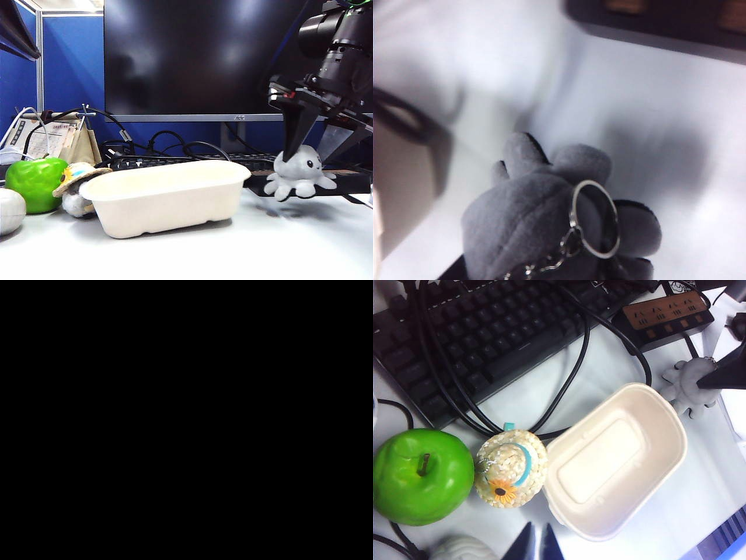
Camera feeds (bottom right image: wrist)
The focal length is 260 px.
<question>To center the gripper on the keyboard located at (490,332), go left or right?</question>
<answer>That's left.</answer>
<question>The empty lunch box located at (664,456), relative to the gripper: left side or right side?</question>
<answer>For the empty lunch box located at (664,456), it's right.</answer>
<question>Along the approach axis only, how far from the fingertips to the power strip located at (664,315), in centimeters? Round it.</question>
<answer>40 cm from the fingertips.</answer>
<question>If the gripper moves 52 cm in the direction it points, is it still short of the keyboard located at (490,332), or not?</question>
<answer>No</answer>
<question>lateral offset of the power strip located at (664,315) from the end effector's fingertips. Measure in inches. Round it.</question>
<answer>7 in to the right or so.</answer>
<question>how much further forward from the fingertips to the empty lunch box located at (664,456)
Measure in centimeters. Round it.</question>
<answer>Close to 23 cm.</answer>
